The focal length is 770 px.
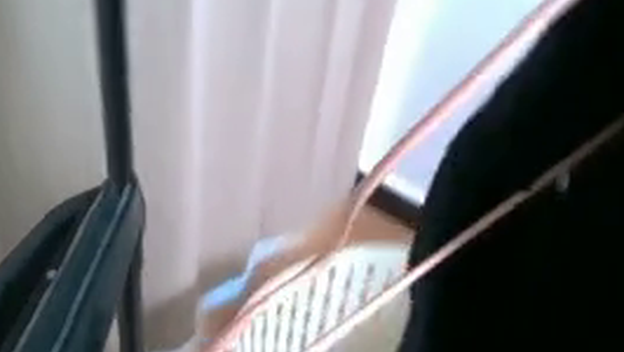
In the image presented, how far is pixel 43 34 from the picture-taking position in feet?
2.640

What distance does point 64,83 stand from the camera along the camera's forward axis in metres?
0.860

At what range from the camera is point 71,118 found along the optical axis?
89.7cm

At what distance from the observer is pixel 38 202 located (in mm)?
938

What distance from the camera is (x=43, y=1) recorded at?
2.567ft

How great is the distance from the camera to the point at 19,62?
0.808m
